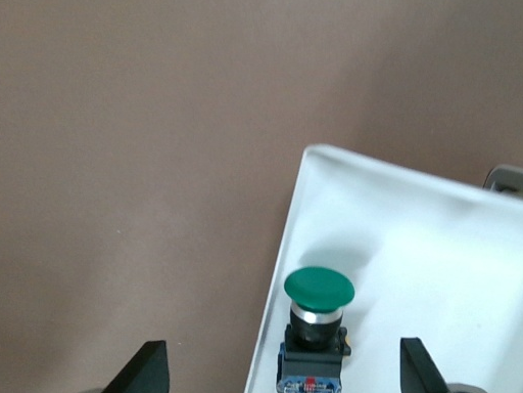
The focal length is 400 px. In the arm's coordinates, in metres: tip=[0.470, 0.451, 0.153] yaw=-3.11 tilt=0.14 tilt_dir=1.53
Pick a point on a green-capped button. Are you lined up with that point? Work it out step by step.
Green-capped button: pixel (318, 336)
Going straight down, the gripper lands at: (288, 297)
Gap right in the image: about 0.014 m
Gap up in the image: about -0.016 m
Image right, in the arm's axes = (cos(yaw), sin(yaw)) = (cos(-3.11), sin(-3.11)) = (-1.000, -0.032)
Image up, in the arm's axes = (-sin(yaw), cos(yaw)) = (0.032, -1.000)
Move = gap right * image right + gap up * image up = 0.014 * (-1.000, -0.032) + (-0.016) * (0.032, -1.000) = (-0.015, 0.016) m
New position = tip + move = (0.470, 0.451) + (-0.015, 0.016) = (0.455, 0.467) m
Length of the move = sqrt((-0.015)^2 + 0.016^2) = 0.022 m
Lined up (within 0.02 m)? 0.022 >= 0.02, so no
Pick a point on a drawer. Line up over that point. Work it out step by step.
Drawer: pixel (450, 252)
Going straight down, the gripper lands at: (288, 297)
Gap right in the image: about 0.094 m
Gap up in the image: about 0.011 m
Image right, in the arm's axes = (cos(yaw), sin(yaw)) = (cos(-3.11), sin(-3.11)) = (-1.000, -0.032)
Image up, in the arm's axes = (-sin(yaw), cos(yaw)) = (0.032, -1.000)
Move = gap right * image right + gap up * image up = 0.094 * (-1.000, -0.032) + 0.011 * (0.032, -1.000) = (-0.094, -0.014) m
New position = tip + move = (0.470, 0.451) + (-0.094, -0.014) = (0.376, 0.437) m
Length of the move = sqrt((-0.094)^2 + (-0.014)^2) = 0.095 m
Lined up to begin with (within 0.02 m)? 0.095 >= 0.02, so no
